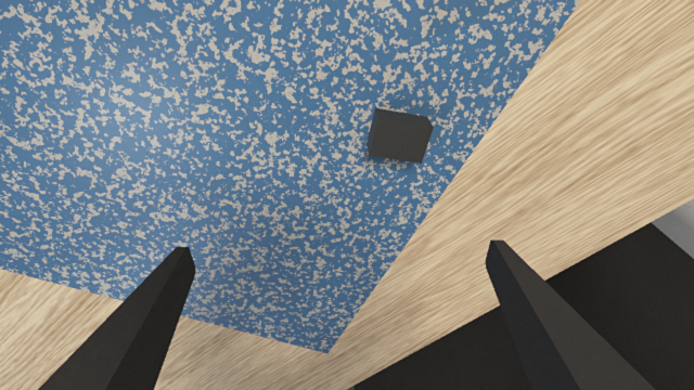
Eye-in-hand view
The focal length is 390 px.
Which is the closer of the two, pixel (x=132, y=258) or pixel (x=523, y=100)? Pixel (x=523, y=100).
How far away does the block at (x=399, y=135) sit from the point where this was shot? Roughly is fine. Approximately 23 cm.
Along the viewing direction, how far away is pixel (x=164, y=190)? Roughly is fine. Approximately 26 cm.
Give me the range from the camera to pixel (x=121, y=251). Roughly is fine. Approximately 29 cm.
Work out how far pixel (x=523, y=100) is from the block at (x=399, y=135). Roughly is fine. Approximately 8 cm.
